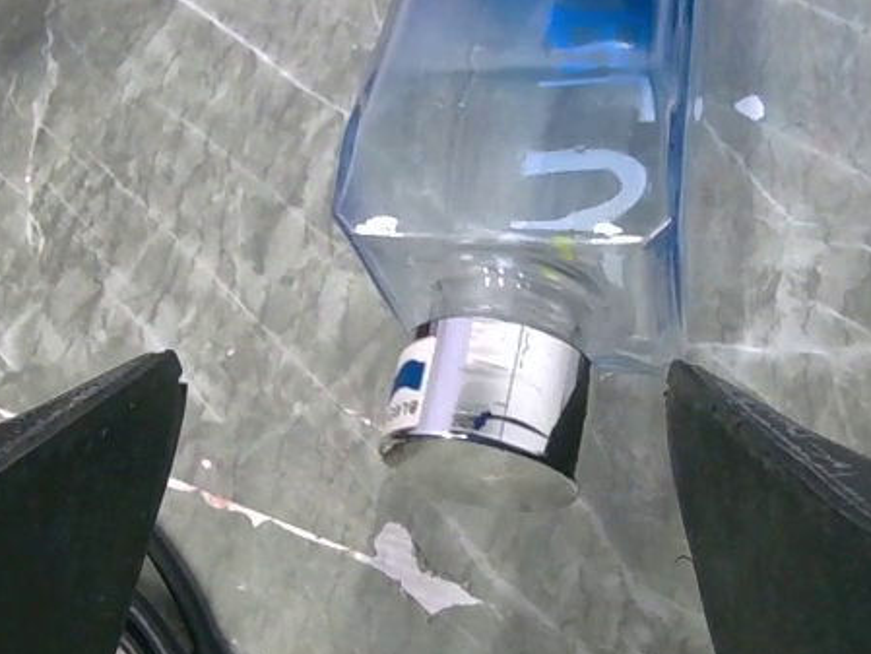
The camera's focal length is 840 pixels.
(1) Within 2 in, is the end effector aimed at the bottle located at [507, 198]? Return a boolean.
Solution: True
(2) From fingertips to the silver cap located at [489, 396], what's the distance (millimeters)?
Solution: 20 mm.
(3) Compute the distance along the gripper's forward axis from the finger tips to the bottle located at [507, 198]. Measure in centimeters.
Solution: 2.0 cm.
